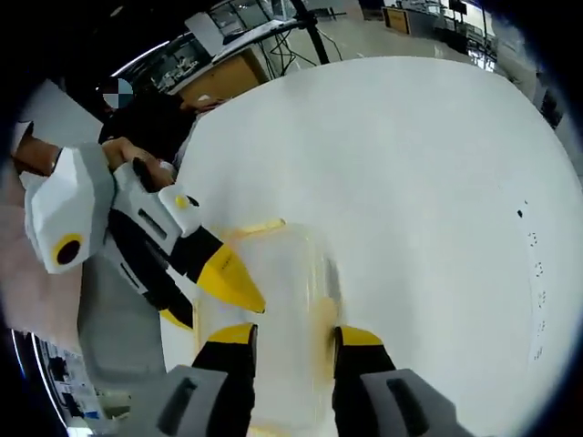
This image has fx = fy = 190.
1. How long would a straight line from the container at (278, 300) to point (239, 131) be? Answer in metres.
I get 0.324 m.
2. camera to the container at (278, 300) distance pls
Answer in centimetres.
Close to 19.5 cm.
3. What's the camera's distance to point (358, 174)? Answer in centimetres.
Point (358, 174) sits about 21.6 cm away.
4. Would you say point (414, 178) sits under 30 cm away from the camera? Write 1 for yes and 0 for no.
1
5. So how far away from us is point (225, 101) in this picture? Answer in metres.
The depth is 0.774 m.
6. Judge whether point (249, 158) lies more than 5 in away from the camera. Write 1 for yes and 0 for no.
1
